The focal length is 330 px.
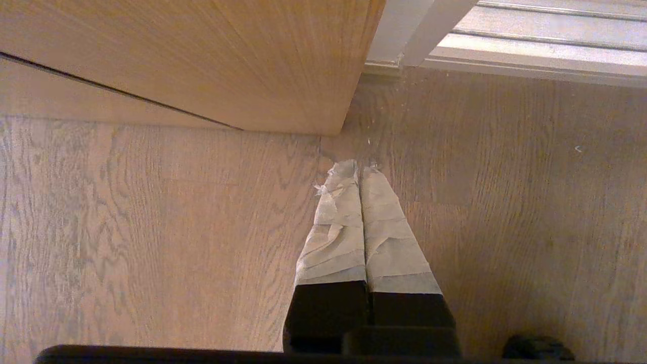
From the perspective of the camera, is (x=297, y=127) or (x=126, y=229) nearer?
(x=297, y=127)

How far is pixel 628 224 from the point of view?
1.789ft

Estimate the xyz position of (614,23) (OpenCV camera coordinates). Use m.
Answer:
(0.404, -0.228, 0.453)

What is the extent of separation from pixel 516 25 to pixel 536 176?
0.241 metres

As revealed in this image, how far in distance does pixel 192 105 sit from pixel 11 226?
0.546 metres

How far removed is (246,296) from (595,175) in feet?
2.033

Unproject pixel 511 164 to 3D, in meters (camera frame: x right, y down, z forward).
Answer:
(0.309, -0.038, 0.540)

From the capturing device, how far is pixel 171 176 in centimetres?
54.9

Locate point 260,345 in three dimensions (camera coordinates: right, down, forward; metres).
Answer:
(-0.113, 0.278, 0.574)

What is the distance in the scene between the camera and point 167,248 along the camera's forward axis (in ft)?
1.837

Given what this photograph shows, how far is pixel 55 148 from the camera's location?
21.58 inches

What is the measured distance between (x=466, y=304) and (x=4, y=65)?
62.4 centimetres

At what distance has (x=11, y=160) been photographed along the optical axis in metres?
0.551

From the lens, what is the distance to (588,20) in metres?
0.454

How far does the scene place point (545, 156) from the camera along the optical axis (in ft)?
1.765

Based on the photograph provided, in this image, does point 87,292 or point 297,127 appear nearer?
point 297,127

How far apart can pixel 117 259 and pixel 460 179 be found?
23.70 inches

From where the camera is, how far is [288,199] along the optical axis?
0.549 m

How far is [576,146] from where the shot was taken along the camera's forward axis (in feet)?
1.758

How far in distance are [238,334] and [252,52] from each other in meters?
0.562
